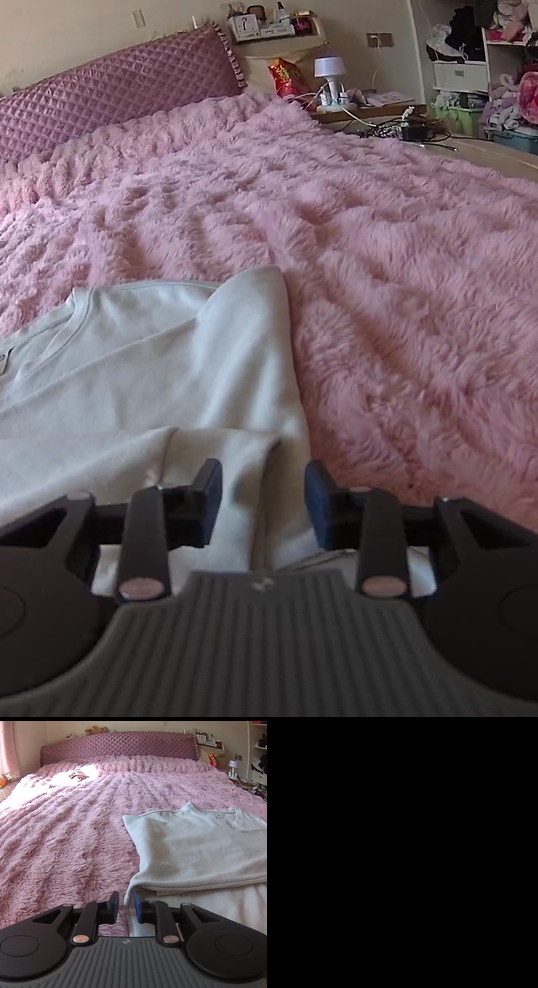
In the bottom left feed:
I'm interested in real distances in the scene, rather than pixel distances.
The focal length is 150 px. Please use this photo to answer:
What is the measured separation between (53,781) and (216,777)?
1358mm

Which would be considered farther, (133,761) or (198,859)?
(133,761)

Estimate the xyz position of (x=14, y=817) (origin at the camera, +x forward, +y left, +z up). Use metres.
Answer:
(0.430, 0.436, 0.141)

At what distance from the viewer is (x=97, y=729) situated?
1479 mm

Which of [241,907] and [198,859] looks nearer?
[241,907]

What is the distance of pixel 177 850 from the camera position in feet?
0.79

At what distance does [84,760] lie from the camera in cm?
149.8

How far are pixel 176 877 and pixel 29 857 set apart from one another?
25.4 cm

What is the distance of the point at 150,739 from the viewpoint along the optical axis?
146.2 cm

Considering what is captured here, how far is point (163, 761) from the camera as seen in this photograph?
56.62 inches

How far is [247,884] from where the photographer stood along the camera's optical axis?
17.6cm

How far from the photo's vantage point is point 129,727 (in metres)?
1.55

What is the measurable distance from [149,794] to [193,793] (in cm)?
22.0

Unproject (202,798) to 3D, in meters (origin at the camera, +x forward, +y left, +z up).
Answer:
(0.518, -0.266, 0.214)

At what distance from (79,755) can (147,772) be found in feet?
3.18

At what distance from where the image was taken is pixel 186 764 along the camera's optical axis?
128.4 cm

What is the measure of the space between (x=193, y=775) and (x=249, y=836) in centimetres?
106.5

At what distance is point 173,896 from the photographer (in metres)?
0.18

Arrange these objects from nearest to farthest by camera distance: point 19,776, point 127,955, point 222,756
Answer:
point 127,955 → point 19,776 → point 222,756

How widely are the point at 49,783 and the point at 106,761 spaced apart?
0.67 m

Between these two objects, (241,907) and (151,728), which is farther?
(151,728)

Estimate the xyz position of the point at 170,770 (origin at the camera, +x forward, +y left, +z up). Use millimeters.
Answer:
(1290, -362, 813)

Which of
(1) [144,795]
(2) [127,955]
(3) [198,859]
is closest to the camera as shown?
(2) [127,955]
